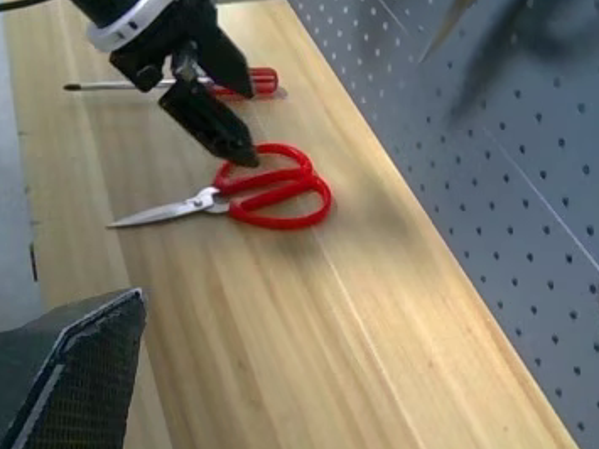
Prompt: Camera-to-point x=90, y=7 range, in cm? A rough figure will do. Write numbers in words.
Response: thirty-six centimetres

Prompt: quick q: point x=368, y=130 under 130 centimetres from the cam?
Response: yes

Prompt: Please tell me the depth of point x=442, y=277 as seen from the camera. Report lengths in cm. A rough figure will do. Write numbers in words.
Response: forty-eight centimetres

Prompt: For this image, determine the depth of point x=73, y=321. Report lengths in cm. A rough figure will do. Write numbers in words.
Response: eight centimetres

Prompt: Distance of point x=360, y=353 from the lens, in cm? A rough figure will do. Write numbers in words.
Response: forty-two centimetres

